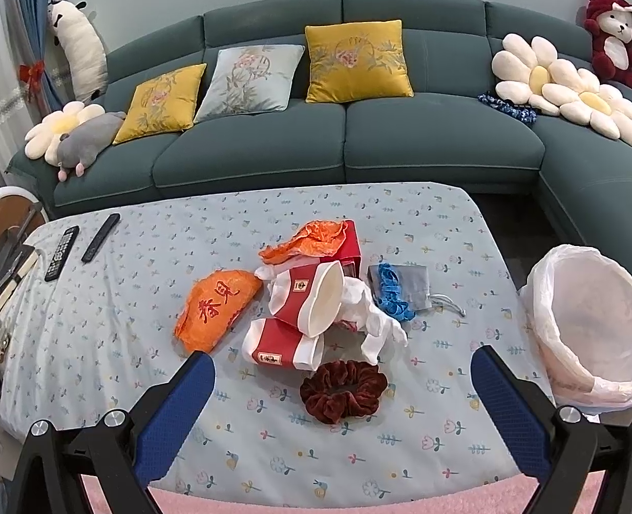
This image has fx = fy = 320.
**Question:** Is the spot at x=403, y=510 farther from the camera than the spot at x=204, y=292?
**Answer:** Nope.

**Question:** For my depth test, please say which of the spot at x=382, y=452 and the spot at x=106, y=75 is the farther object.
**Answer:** The spot at x=106, y=75.

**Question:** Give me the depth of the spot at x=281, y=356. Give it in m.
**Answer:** 0.32 metres.

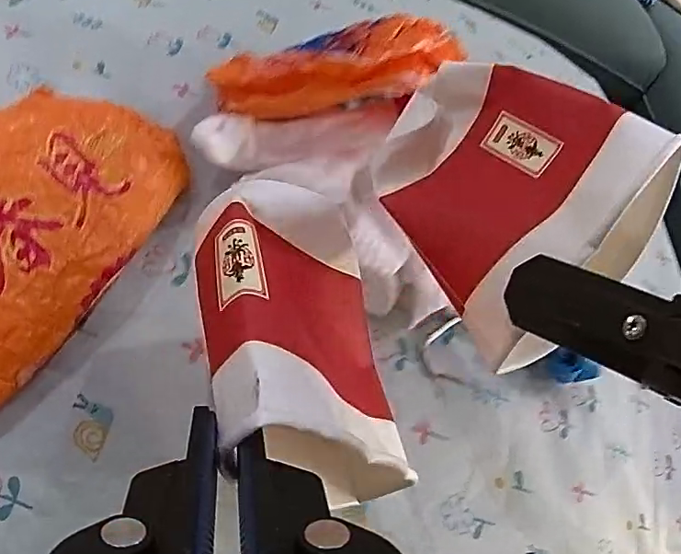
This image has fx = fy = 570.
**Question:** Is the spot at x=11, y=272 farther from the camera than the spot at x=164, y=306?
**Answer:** Nope.

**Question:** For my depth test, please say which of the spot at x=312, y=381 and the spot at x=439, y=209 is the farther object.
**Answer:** The spot at x=439, y=209.

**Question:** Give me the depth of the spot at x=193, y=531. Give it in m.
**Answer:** 0.08 metres.

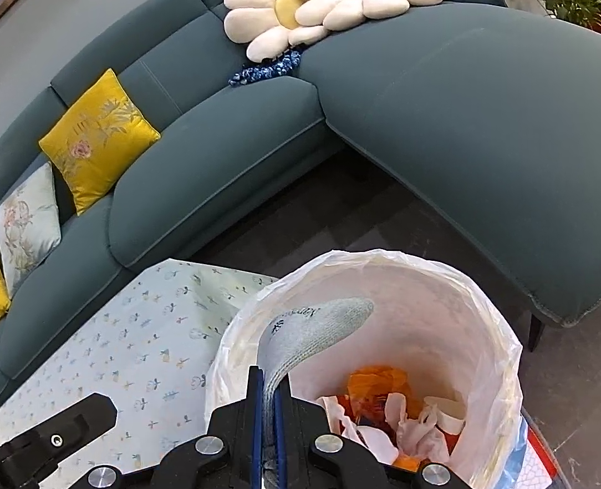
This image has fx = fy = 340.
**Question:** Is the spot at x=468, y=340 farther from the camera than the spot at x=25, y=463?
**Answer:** Yep.

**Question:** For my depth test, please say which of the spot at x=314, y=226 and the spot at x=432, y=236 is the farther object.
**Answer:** The spot at x=314, y=226.

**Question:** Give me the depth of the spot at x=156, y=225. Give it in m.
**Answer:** 0.84 metres.

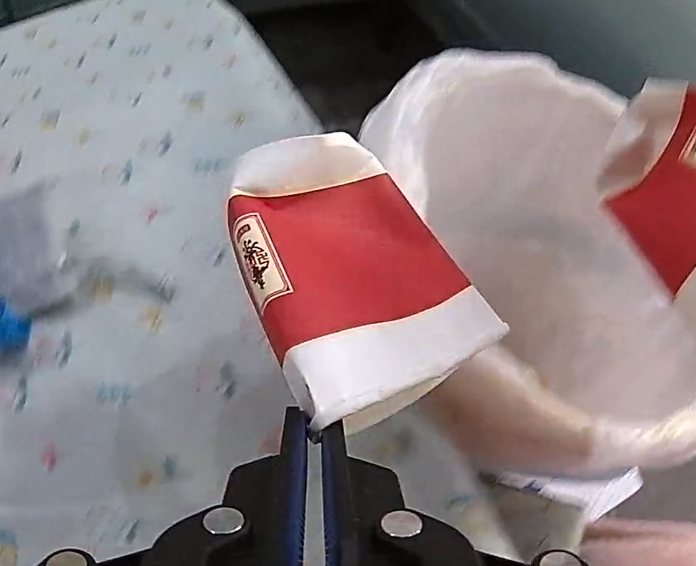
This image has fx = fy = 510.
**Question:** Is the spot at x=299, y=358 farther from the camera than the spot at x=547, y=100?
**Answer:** Nope.

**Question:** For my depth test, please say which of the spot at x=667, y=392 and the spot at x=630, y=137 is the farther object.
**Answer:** The spot at x=667, y=392.

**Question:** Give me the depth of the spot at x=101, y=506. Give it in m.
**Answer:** 0.18 metres.

